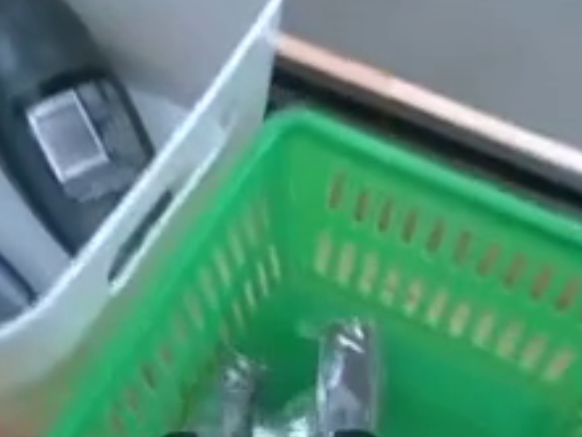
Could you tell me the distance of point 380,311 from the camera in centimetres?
24.7

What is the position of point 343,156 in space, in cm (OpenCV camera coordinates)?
(1.2, -1.5, 21.8)

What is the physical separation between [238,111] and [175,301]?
48 mm

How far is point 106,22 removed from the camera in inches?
10.64

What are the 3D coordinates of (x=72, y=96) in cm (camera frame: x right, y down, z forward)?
(-6.3, -3.5, 24.6)

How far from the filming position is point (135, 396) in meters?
0.201

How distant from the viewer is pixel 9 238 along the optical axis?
0.866 feet

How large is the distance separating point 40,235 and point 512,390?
5.83 inches

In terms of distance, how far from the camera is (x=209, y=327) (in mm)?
227

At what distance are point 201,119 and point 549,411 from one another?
12.3 cm

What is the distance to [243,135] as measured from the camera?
21.8cm

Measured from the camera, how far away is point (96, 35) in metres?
0.276

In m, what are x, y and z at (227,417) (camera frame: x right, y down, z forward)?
(-0.018, 0.055, 0.231)

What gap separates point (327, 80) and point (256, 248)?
0.082 meters

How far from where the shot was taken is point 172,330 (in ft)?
0.684

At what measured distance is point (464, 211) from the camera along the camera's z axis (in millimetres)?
214
